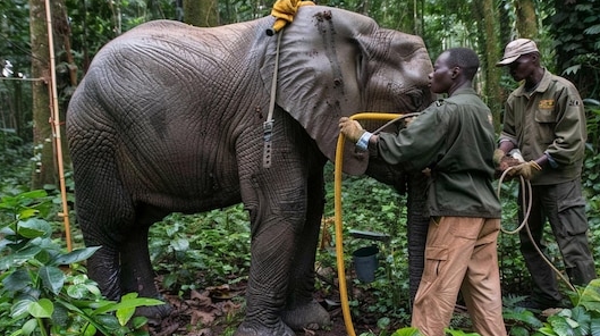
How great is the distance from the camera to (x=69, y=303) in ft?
8.34

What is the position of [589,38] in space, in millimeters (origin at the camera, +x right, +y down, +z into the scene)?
(3840, -1725, 6099)

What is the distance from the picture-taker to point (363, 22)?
3348 mm

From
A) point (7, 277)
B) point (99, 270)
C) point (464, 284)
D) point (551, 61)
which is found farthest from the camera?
point (551, 61)

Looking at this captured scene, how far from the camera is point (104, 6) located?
7311 millimetres

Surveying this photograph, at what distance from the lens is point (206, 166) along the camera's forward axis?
3373 millimetres

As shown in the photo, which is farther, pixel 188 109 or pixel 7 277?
pixel 188 109

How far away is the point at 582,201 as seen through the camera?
11.4 ft

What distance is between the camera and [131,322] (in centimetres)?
346

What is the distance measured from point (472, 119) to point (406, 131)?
396 millimetres

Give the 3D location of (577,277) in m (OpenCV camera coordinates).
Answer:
(2.09, 0.82, 3.48)

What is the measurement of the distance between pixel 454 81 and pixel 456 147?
0.44 meters

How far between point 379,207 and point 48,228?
4713mm

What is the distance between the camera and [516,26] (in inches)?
266

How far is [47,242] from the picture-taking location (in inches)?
99.6

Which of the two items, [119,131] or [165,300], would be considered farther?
[165,300]

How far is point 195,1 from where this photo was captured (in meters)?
7.18

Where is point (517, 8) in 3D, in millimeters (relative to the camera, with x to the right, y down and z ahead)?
(3122, -2285, 6590)

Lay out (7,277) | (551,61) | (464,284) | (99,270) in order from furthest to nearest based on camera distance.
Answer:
(551,61) → (99,270) → (464,284) → (7,277)

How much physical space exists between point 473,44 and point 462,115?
14.2 metres

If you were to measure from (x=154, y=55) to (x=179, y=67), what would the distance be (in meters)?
0.22

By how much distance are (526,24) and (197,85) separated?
5.40 m

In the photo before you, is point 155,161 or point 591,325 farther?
point 155,161
